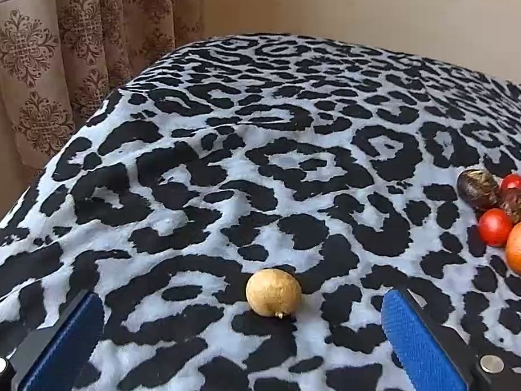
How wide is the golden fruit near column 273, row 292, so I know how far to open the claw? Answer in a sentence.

Width-wise, the golden fruit near column 273, row 292 comes in at 2.8 centimetres.

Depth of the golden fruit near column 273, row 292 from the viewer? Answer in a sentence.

The camera depth at the golden fruit near column 273, row 292 is 17.0 centimetres.

